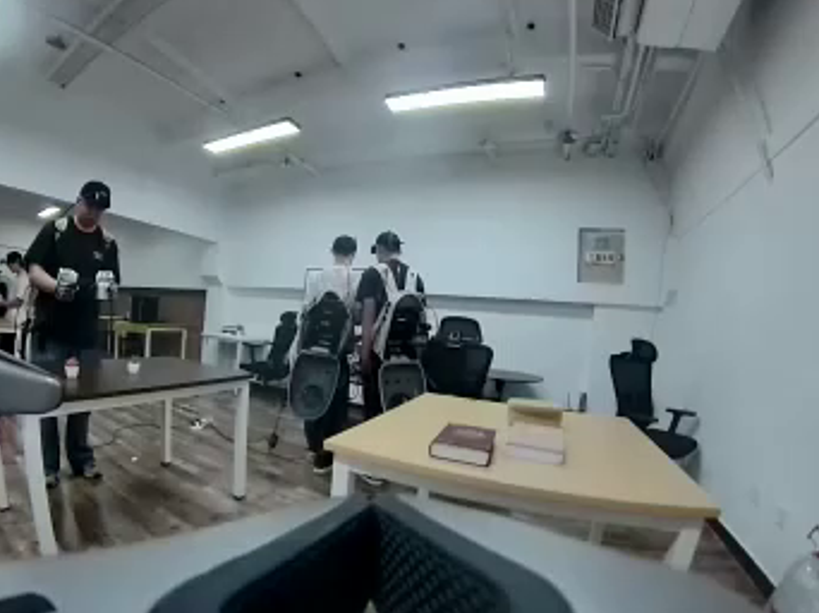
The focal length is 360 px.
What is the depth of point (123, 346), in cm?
573.3
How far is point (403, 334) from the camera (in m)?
2.283
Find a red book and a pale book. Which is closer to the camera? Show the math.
Red book: pixel (460, 446), depth ≈ 89.2 cm
Pale book: pixel (532, 434), depth ≈ 103.9 cm
Compare the depths: 89.2 < 103.9
Closer to the camera: red book
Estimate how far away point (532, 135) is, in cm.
314.1
